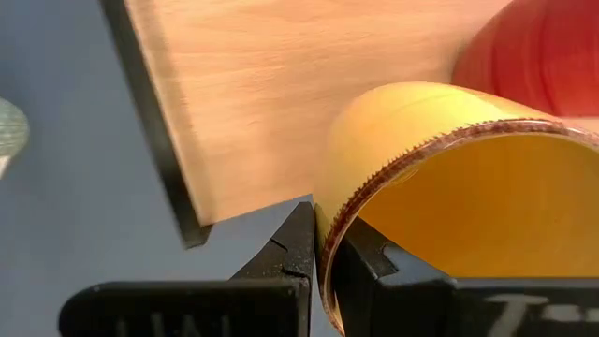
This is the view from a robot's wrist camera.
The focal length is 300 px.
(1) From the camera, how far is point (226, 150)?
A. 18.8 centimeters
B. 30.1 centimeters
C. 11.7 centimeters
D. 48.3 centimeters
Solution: A.
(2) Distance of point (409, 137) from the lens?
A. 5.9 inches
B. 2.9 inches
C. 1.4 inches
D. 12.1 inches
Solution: B.
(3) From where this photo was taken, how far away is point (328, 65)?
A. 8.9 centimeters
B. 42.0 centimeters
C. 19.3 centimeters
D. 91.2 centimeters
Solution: C.
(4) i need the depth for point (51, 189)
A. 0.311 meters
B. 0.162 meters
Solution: A.
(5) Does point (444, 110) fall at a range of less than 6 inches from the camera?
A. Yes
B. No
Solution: A.
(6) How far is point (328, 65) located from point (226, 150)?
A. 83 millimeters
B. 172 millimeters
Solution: A.
